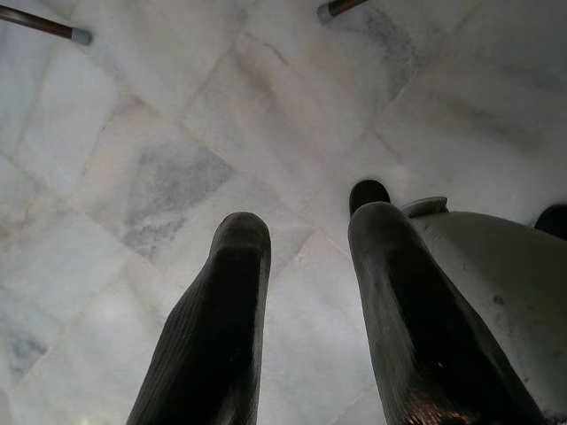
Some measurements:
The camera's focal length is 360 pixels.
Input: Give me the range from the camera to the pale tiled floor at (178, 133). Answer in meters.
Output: Around 0.645m.
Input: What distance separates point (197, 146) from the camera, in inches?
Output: Around 25.3in.
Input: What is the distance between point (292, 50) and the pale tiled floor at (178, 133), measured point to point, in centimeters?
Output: Around 24.6cm.
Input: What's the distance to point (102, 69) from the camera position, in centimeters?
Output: Around 64.9cm.
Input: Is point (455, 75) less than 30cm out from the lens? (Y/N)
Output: N.
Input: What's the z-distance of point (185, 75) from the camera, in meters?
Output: Around 0.632m.
